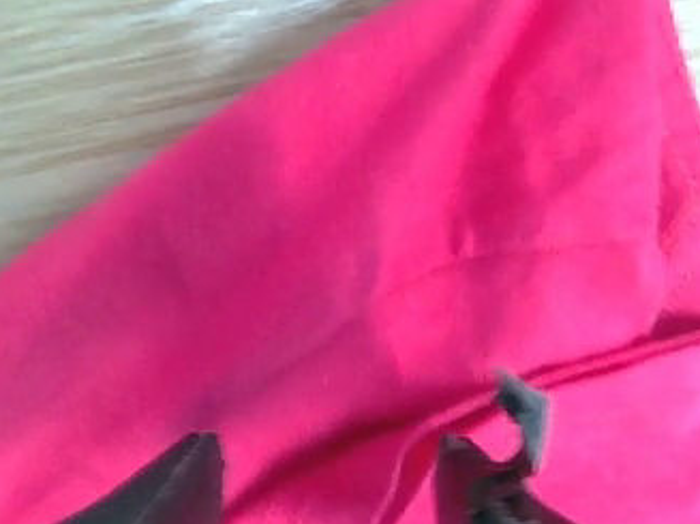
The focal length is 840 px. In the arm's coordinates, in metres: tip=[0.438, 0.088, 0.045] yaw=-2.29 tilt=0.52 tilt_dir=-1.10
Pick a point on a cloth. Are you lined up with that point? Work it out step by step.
Cloth: at (472, 191)
Going straight down, the gripper lands at: (309, 420)
Gap right in the picture ≈ 0.030 m
Gap up in the picture ≈ 0.043 m
Picture right, in the arm's axes = (cos(yaw), sin(yaw)) = (cos(-2.29), sin(-2.29)) = (-0.659, -0.752)
Picture up, in the arm's axes = (-sin(yaw), cos(yaw)) = (0.752, -0.659)
Move = gap right * picture right + gap up * picture up = 0.030 * (-0.659, -0.752) + 0.043 * (0.752, -0.659) = (0.013, -0.051) m
New position = tip + move = (0.438, 0.088) + (0.013, -0.051) = (0.451, 0.037) m
Length of the move = sqrt(0.013^2 + (-0.051)^2) = 0.053 m
Lined up (within 0.02 m)? 0.053 >= 0.02, so no
